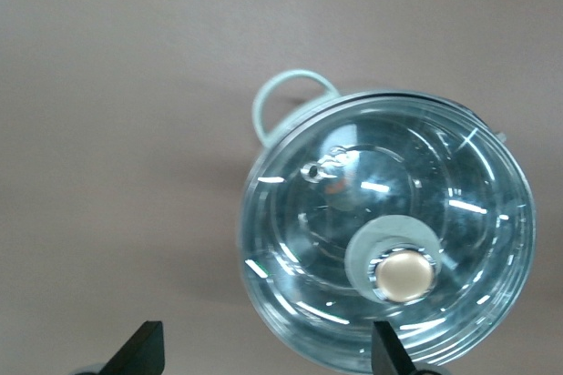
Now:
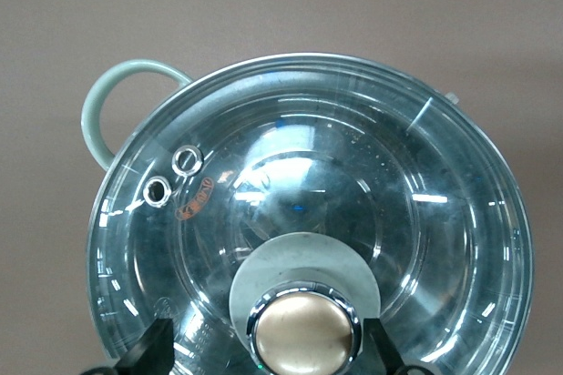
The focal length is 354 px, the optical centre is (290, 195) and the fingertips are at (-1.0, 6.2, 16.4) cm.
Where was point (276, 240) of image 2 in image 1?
[389, 217]
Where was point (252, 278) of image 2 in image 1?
[368, 238]
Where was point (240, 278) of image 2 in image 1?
[359, 236]
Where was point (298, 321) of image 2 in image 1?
[405, 267]
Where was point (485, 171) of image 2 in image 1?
[513, 193]
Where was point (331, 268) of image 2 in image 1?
[418, 239]
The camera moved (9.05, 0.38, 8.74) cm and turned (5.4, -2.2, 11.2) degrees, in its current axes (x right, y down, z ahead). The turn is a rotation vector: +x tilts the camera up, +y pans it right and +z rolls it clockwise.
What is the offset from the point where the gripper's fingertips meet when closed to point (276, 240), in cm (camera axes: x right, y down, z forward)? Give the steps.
Match in image 1: (389, 217)
Lens distortion: small
With the camera's turn undone = (389, 217) rotated by (-5.4, 2.2, -11.2) degrees = (410, 230)
Shift in x = 410 - 276 = 134 px
Pixels from centre = 410 - 290 = 120 px
Depth = (focal length * move right - pixels from centre * move ahead) / shift = (354 * 9.05 - 120 * 8.74) / 134 = (3203.7 - 1048.8) / 134 = 2154.9 / 134 = 16.1 cm
Right of the camera = (x - centre x) * depth / focal length = (276 - 290) * 16.1 / 354 = -0.6 cm
Down from the camera = (y - centre y) * depth / focal length = (240 - 195) * 16.1 / 354 = 2.0 cm
Offset = (right, down, depth) - fingertips = (-0.6, 2.0, 16.1) - (-1.0, 6.2, 16.4) = (0.4, -4.2, -0.3) cm
Would closing now pinch that exact spot? no
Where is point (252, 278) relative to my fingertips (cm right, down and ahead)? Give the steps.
Match in image 1: (368, 238)
Lens distortion: small
With the camera's turn undone = (368, 238) rotated by (-5.4, 2.2, -11.2) degrees = (394, 255)
Shift in x = 394 - 252 = 142 px
Pixels from centre = 394 - 290 = 104 px
Depth = (focal length * move right - pixels from centre * move ahead) / shift = (354 * 9.05 - 104 * 8.74) / 142 = (3203.7 - 908.96) / 142 = 2294.74 / 142 = 16.2 cm
Right of the camera = (x - centre x) * depth / focal length = (252 - 290) * 16.2 / 354 = -1.7 cm
Down from the camera = (y - centre y) * depth / focal length = (278 - 195) * 16.2 / 354 = 3.8 cm
Offset = (right, down, depth) - fingertips = (-1.7, 3.8, 16.2) - (-1.0, 6.2, 16.4) = (-0.7, -2.4, -0.2) cm
Would closing now pinch that exact spot? no
